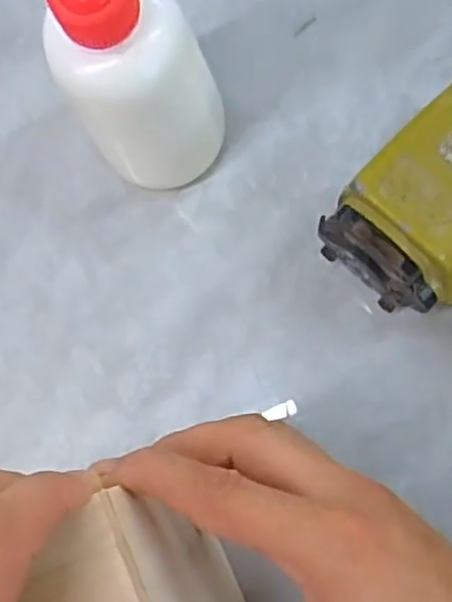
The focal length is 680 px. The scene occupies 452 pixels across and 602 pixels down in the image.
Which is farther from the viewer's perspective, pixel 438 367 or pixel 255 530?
pixel 438 367

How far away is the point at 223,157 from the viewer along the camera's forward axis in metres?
0.36

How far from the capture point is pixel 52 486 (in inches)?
7.58

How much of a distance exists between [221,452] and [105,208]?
166mm

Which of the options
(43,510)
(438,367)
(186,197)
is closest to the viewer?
(43,510)

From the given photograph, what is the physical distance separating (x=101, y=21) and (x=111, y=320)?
0.14 metres

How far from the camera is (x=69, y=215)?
1.197ft

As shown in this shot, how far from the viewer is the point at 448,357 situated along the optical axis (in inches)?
12.72

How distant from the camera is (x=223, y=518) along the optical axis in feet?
0.69

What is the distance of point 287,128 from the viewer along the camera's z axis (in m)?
0.36

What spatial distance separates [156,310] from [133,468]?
13.4 cm

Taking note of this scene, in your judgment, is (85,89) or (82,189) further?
(82,189)

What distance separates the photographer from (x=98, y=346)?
0.35 m

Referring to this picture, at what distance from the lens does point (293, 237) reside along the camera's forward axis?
1.139 feet

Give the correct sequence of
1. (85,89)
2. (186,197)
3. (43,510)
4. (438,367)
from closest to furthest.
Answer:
(43,510)
(85,89)
(438,367)
(186,197)

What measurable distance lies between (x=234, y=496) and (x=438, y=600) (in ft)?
0.24

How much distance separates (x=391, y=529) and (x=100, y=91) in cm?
19.6

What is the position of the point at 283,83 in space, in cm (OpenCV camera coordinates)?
(3.0, -10.6, 35.9)

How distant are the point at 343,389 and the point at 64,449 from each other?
14.3 cm

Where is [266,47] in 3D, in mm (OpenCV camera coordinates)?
(22, -124, 364)

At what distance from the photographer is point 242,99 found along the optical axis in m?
0.36

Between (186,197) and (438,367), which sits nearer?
(438,367)

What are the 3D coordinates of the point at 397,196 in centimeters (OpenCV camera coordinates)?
(6.9, -4.0, 27.8)
